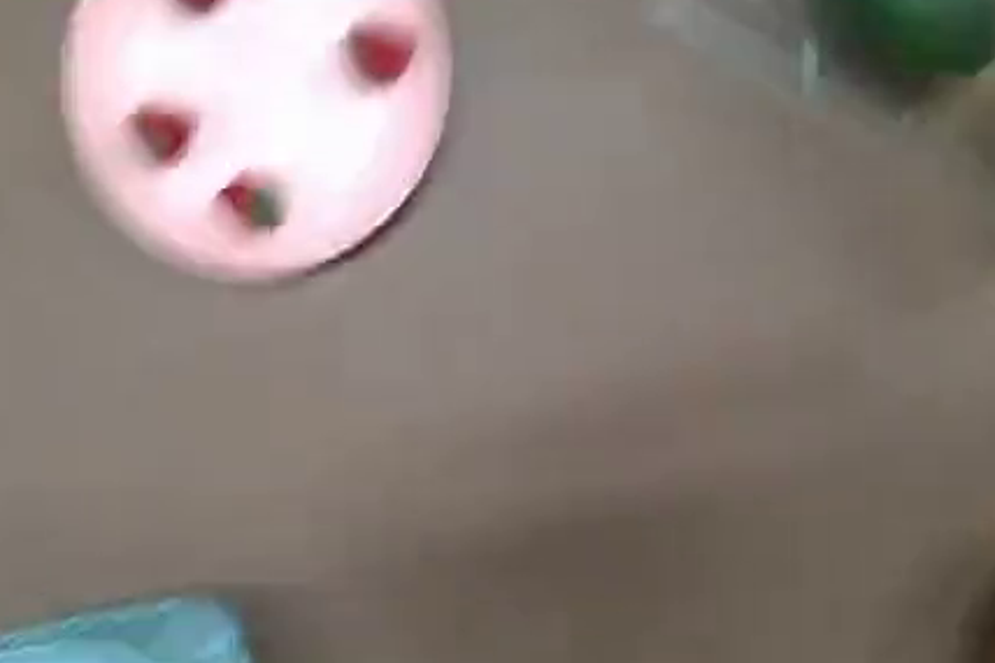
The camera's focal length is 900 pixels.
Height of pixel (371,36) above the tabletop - 0.9 inches.
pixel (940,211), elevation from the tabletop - 0.0 inches.
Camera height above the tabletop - 20.2 inches.
